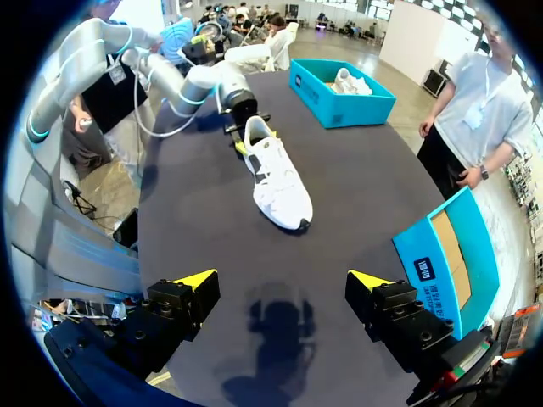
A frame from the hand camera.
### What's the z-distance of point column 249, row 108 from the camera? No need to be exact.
about 0.42 metres

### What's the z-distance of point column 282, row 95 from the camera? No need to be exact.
about 0.65 metres

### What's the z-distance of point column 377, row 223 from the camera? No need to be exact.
about 0.41 metres

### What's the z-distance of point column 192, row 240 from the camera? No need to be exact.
about 0.38 metres

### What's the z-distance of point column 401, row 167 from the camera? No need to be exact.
about 0.50 metres

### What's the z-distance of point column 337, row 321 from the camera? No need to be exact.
about 0.31 metres

